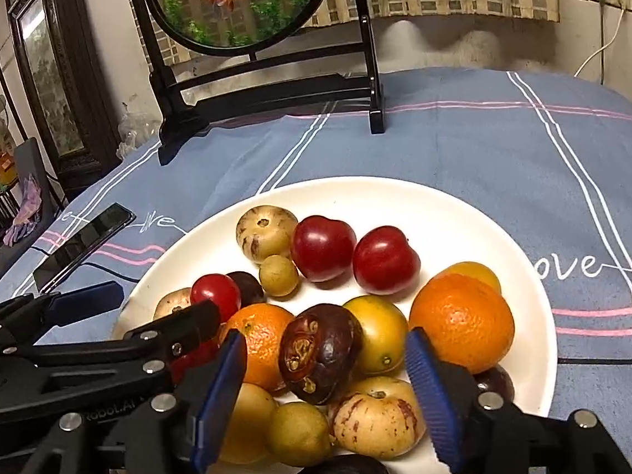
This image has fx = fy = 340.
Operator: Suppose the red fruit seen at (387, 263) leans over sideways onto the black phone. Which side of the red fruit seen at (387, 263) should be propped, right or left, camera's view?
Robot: Left.
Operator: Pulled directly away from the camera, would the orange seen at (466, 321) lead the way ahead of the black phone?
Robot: No.
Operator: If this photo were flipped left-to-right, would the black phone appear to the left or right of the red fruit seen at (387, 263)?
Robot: Right.
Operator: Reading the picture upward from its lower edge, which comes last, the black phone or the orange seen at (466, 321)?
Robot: The black phone.
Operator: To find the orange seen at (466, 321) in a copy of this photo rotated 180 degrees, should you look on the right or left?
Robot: Left.
